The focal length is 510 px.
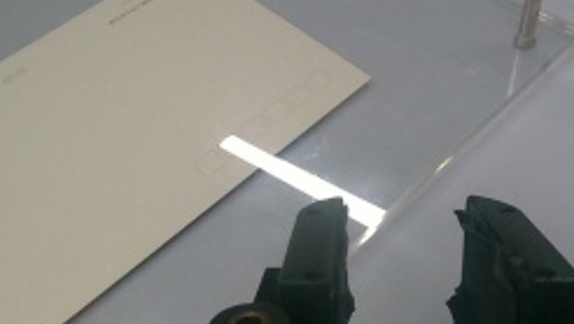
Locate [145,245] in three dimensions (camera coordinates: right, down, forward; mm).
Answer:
(-46, 28, 174)

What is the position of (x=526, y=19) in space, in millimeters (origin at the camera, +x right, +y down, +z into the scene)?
(90, -54, 185)

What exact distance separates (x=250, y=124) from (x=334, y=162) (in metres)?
0.038

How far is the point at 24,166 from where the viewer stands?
207 millimetres

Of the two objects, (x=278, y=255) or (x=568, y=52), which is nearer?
(x=278, y=255)

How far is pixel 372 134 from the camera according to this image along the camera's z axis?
0.597 feet

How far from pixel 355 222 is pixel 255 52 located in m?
0.093

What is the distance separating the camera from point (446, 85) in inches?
7.41

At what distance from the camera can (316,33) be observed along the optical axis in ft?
0.719

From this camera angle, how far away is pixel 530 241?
77 mm

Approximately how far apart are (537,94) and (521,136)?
21mm

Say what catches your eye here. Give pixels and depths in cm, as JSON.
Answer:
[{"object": "card", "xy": [64, 124], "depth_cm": 21.6}]

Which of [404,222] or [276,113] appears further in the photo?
[276,113]

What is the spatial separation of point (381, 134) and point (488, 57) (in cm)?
5.5

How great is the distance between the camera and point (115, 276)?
0.170 meters

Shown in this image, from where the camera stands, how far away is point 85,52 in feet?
0.789

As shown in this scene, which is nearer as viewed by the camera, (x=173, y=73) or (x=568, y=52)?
(x=568, y=52)

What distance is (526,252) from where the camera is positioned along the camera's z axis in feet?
0.241
